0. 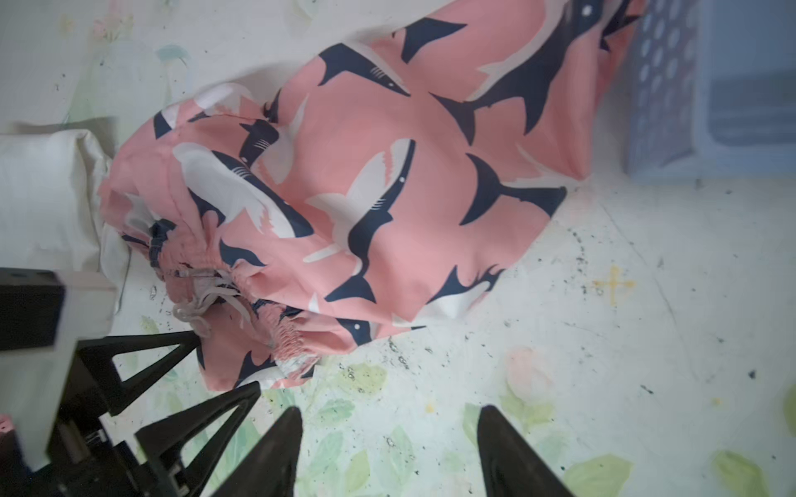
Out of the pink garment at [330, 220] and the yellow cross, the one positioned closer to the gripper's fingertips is the pink garment.
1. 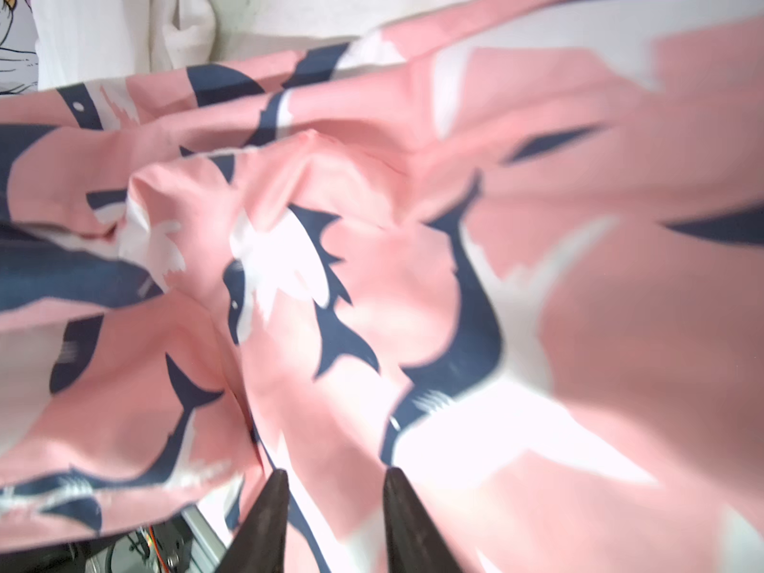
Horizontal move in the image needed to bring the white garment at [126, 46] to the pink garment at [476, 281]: right.
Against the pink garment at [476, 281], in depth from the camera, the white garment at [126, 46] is farther.
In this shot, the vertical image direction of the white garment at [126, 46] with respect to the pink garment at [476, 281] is up.
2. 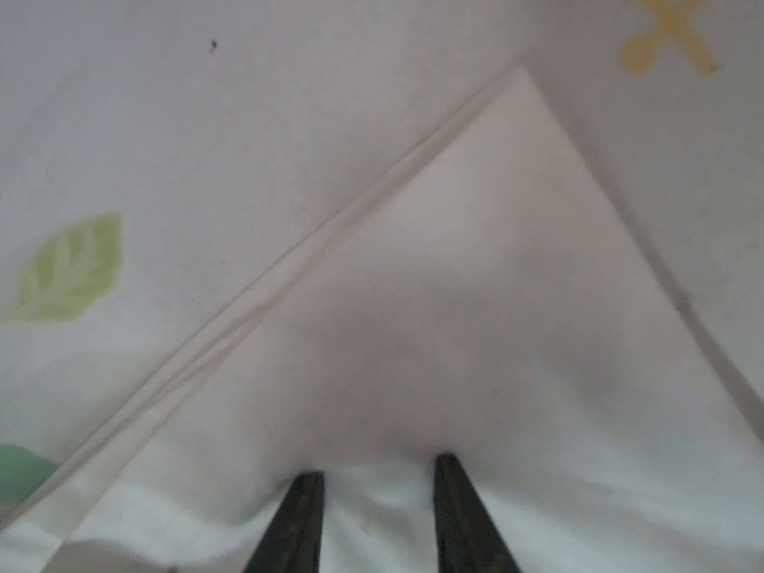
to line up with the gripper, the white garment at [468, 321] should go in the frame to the left.
